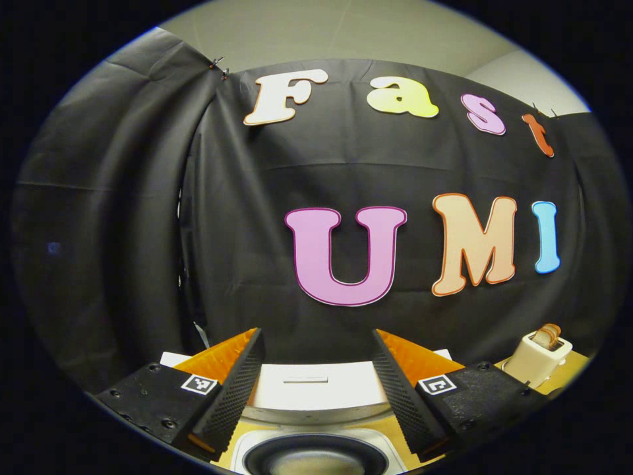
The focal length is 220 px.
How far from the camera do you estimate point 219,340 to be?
19.61 inches

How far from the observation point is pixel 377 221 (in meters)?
0.506

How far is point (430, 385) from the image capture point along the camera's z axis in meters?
0.059

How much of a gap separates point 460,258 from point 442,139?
0.393 meters

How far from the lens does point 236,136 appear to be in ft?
1.859

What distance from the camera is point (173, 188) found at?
17.86 inches

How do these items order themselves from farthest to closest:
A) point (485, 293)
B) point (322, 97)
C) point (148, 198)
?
point (322, 97)
point (485, 293)
point (148, 198)

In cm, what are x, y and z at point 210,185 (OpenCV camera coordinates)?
(-29.5, -16.5, 51.8)

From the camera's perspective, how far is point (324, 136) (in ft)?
1.756

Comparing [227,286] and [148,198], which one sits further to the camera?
[227,286]

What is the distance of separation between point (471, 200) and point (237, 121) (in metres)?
0.783

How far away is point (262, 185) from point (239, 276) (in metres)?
0.287

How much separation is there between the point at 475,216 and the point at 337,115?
51.6 centimetres

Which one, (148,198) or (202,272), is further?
(202,272)

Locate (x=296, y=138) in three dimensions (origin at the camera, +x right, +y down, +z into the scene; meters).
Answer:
(-0.059, -0.325, 0.548)

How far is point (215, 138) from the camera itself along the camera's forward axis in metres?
0.543

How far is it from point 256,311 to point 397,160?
23.57 inches

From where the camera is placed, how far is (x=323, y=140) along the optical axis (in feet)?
1.757

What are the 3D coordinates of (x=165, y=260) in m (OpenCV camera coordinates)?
(-0.375, 0.064, 0.424)

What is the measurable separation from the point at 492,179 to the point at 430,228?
313 millimetres

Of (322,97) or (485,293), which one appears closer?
(485,293)

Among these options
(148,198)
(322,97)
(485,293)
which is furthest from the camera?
(322,97)

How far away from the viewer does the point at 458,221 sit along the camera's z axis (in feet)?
1.496
